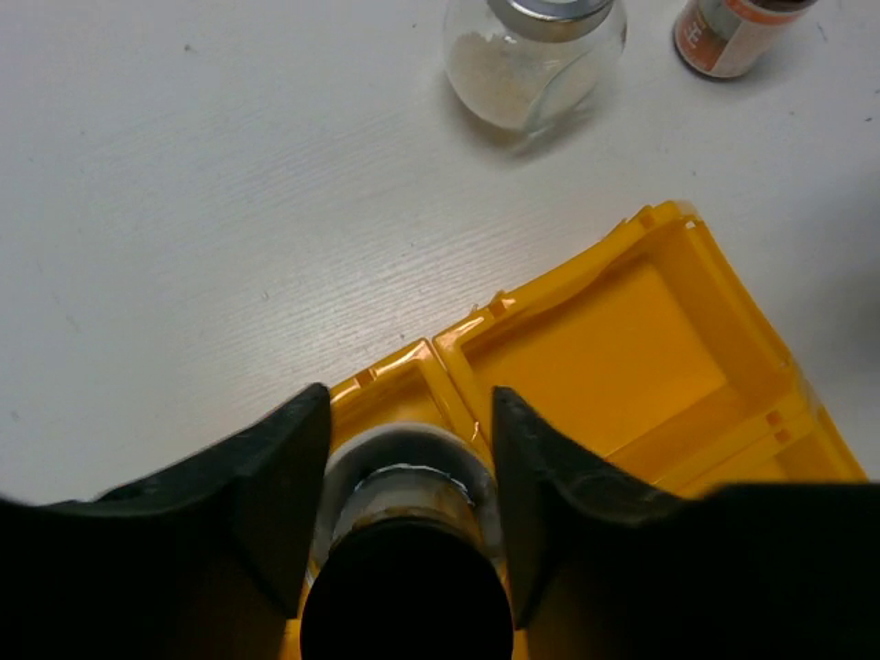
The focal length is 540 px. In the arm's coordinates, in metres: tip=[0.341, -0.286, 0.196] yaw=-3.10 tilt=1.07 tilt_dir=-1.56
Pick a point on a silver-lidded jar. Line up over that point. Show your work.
Silver-lidded jar: pixel (527, 61)
Where the gripper would land: (408, 414)
Offset right in the image ≈ 0.060 m
Offset up in the image ≈ 0.181 m
Image right, in the arm's axes = (cos(yaw), sin(yaw)) = (cos(-3.10), sin(-3.10)) = (-0.999, -0.042)
Image up, in the arm's axes = (-sin(yaw), cos(yaw)) = (0.042, -0.999)
Move = offset right × image right + offset up × image up = 0.060 × (-0.999, -0.042) + 0.181 × (0.042, -0.999) = (-0.052, -0.183) m
Target = tip + move = (0.341, -0.286) + (-0.052, -0.183) = (0.289, -0.469) m
Length of the move = √((-0.052)² + (-0.183)²) = 0.190 m
Already lined up (within 0.02 m)? 0.190 ≥ 0.02, so no
